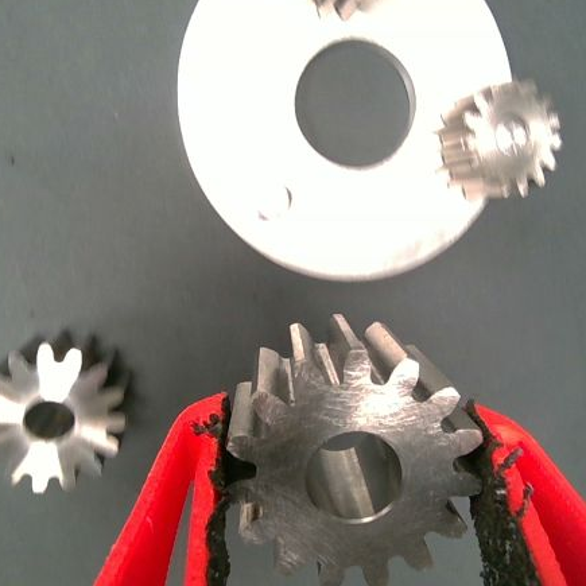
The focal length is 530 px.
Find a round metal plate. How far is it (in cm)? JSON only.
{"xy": [259, 124], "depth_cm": 20.2}
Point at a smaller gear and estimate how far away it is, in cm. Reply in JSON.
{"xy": [349, 468], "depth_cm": 9.6}
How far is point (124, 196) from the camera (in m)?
0.202
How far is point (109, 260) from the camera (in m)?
0.205
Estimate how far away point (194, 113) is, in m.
0.196
